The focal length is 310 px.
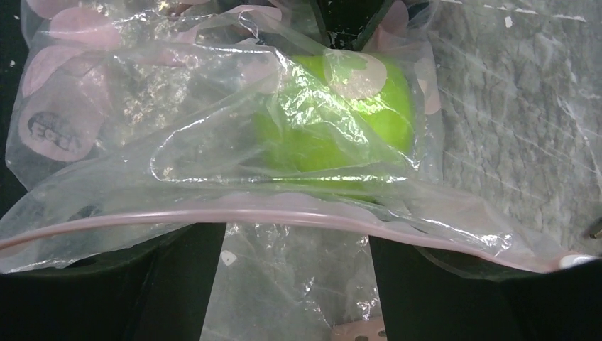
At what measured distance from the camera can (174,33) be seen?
173 millimetres

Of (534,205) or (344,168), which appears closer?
(344,168)

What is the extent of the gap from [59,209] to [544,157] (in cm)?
31.6

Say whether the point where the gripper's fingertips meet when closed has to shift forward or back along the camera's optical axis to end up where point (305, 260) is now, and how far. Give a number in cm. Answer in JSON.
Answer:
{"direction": "forward", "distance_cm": 5.0}

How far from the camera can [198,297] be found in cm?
11.3

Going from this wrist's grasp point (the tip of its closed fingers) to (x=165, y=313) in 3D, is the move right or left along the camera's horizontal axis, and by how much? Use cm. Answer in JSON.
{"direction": "left", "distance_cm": 3.5}

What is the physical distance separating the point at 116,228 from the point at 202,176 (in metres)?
0.063

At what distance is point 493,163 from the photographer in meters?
0.216

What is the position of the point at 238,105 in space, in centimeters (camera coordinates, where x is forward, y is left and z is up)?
(15.7, 3.5, 3.2)

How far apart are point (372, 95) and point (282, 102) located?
1.58 inches

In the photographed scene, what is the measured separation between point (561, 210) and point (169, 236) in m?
0.269

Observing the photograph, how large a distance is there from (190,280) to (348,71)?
0.104 metres

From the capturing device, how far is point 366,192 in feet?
0.469

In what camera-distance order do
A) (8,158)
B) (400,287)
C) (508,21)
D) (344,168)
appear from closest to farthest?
1. (400,287)
2. (344,168)
3. (8,158)
4. (508,21)

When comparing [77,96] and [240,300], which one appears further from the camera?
[240,300]

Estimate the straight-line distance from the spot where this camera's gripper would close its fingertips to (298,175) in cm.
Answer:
1.7

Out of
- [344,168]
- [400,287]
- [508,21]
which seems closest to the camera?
[400,287]

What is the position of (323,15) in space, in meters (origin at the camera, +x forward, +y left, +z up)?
(0.141, -0.008, 0.071)

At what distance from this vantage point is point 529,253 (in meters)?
0.220

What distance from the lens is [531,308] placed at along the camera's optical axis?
4.5 centimetres

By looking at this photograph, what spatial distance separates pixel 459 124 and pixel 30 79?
0.839 ft

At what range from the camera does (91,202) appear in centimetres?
16.9

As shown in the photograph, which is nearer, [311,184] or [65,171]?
[311,184]

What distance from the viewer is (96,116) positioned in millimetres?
171

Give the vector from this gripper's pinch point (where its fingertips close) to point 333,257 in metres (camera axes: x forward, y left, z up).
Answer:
(0.053, -0.023, -0.039)

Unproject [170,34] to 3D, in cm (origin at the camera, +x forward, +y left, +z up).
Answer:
(17.3, 7.7, 7.6)

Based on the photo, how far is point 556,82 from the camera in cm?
21.9
